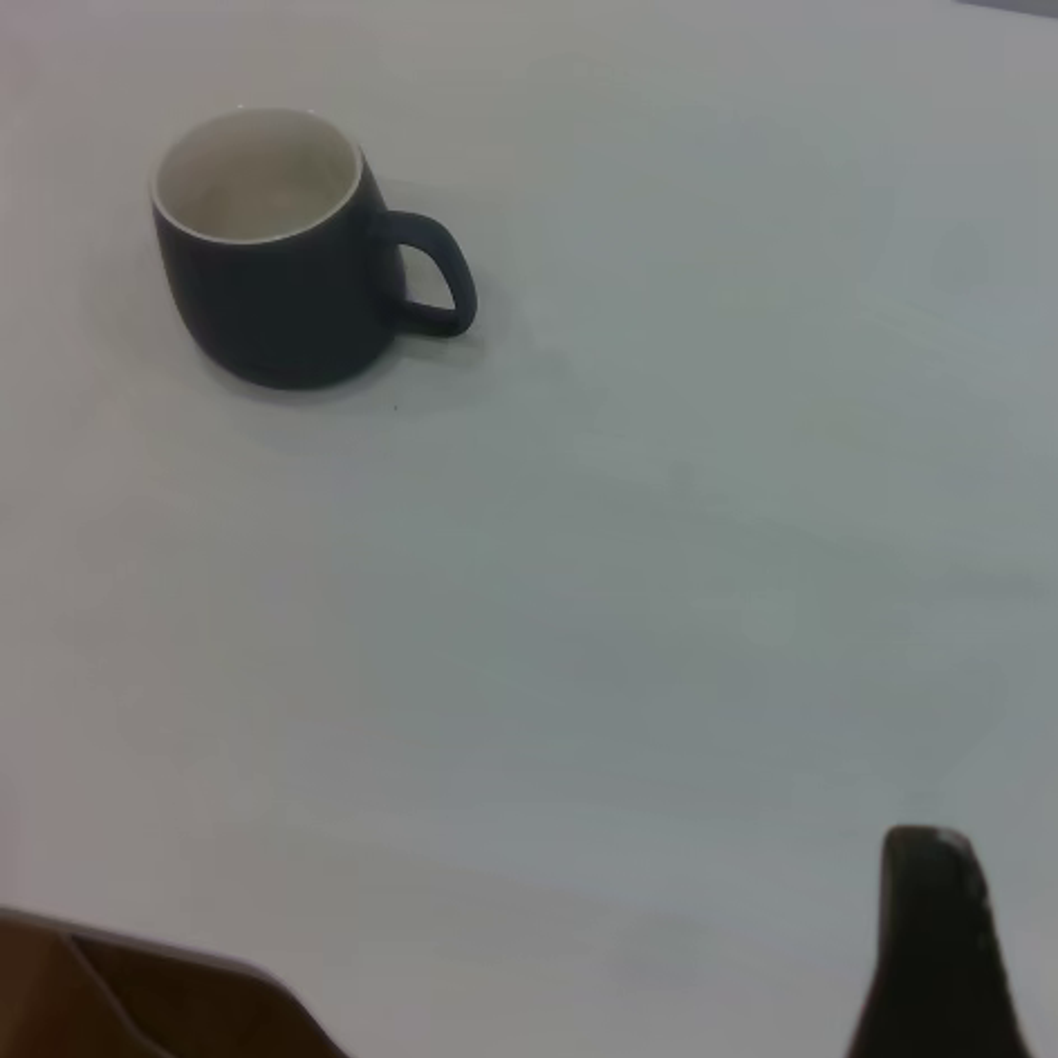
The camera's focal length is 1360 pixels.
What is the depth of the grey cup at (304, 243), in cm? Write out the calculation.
Physical size ~ 11.3 cm
Edges: (250, 110), (356, 372)
Size in the image = sqrt((356 - 250)**2 + (372 - 110)**2) = 283 px
Depth = focal length * physical size / size in the image = 1360 * 11.3 / 283 = 54.3 cm
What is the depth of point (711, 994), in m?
0.458
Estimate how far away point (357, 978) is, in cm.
46.0
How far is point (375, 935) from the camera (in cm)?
46.7
